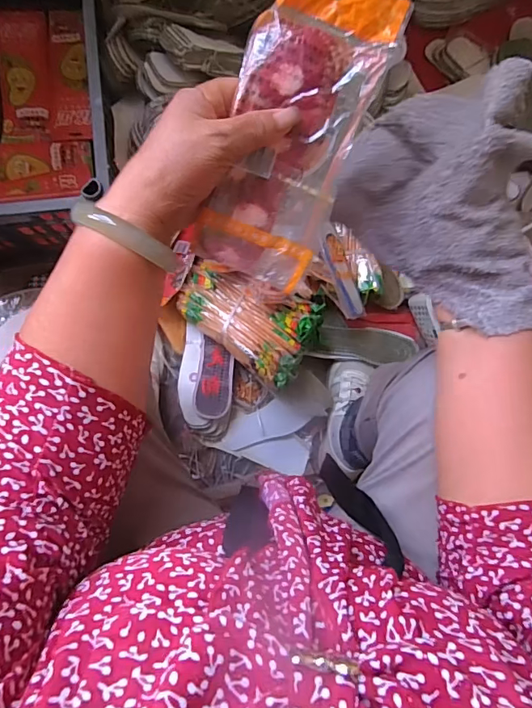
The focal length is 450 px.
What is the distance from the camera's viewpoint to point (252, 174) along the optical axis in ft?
1.000

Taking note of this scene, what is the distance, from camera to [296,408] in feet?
2.516

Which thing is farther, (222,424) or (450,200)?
(222,424)

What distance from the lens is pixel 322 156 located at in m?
0.306

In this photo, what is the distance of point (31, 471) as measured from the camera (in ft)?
0.885

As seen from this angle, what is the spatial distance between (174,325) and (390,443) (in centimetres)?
45.5

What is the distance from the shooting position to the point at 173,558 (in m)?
0.272

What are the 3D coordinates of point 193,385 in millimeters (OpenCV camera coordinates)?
(-120, 50, 759)

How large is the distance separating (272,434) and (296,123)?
0.584 metres

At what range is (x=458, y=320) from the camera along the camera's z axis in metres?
0.331

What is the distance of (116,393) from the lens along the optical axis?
29.2 cm

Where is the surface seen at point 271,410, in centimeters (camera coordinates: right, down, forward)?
(0.9, 9.4, 78.8)

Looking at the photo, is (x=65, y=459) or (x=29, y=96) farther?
(x=29, y=96)

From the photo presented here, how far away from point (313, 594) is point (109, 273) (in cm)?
21.6

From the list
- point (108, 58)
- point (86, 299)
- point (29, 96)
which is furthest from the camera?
point (29, 96)

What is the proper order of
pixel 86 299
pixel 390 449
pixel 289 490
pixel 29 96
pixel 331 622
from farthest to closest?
1. pixel 29 96
2. pixel 390 449
3. pixel 289 490
4. pixel 86 299
5. pixel 331 622

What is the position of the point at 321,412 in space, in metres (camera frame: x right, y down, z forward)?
(0.090, 0.093, 0.750)

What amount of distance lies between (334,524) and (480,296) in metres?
0.190

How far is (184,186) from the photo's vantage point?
0.887 ft

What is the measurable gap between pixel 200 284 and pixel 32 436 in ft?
1.550

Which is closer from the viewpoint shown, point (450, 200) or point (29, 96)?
point (450, 200)

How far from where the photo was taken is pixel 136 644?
0.215 metres

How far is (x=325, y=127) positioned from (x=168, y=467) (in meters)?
0.320
